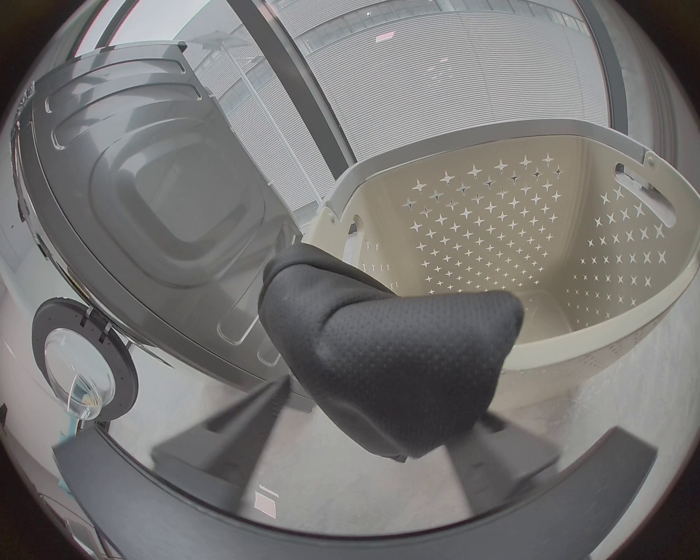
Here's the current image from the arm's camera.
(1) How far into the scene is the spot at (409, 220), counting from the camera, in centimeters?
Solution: Depth: 26.6 centimeters.
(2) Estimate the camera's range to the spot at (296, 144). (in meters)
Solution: 0.622 meters or so.
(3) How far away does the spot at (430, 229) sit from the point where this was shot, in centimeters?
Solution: Around 27.2 centimeters.
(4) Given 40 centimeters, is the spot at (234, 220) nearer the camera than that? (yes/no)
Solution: Yes.
